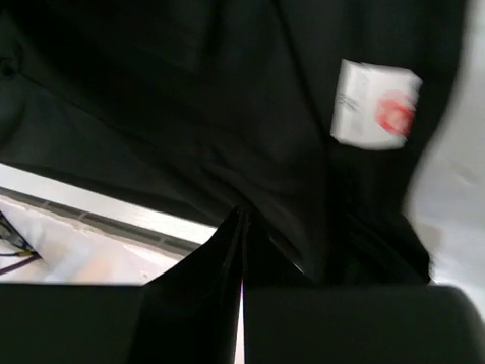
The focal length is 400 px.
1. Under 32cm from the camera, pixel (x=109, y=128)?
Yes.
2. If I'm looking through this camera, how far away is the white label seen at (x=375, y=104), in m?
0.138m.
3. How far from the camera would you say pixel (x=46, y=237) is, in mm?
437mm.
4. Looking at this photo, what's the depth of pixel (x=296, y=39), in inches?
5.5in.
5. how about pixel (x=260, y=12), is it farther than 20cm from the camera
No.
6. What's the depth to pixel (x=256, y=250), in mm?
99mm.
